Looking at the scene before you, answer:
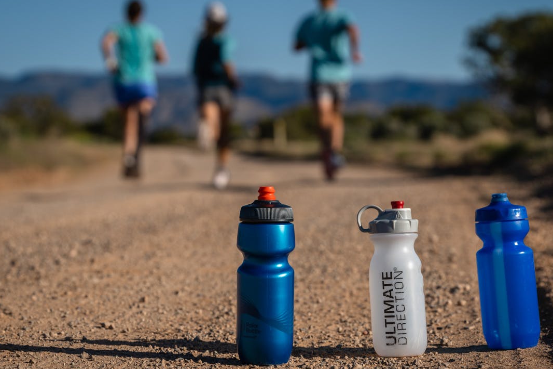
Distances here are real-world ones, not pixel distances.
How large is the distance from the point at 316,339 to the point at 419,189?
5321 mm

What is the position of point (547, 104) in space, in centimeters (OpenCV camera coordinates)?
(1210, -358, 2768)

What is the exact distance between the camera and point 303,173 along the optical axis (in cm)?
1240

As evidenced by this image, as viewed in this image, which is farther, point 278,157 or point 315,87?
point 278,157

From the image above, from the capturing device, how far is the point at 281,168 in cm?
1509

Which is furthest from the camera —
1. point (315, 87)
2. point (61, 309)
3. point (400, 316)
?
point (315, 87)

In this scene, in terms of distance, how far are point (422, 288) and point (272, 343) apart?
72 centimetres

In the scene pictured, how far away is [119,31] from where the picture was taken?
8.85 m

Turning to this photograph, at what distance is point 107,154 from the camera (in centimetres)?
2088

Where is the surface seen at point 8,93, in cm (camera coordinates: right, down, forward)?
(-2282, -774, 5307)

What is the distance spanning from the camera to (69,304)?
11.8ft

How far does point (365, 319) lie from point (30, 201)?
655cm

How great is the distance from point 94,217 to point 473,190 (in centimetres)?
476

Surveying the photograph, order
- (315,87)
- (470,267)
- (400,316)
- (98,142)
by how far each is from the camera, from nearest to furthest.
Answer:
(400,316)
(470,267)
(315,87)
(98,142)

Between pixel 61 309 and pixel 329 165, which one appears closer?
pixel 61 309

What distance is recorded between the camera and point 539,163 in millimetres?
10018

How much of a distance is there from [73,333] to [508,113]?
114 feet

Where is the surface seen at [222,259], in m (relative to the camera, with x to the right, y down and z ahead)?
(-0.41, 0.57, 4.73)

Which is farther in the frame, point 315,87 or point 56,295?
point 315,87

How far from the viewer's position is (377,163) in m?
16.3

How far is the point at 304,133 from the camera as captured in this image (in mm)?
45044

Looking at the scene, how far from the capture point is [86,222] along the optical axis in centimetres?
613

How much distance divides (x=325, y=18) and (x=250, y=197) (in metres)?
2.84
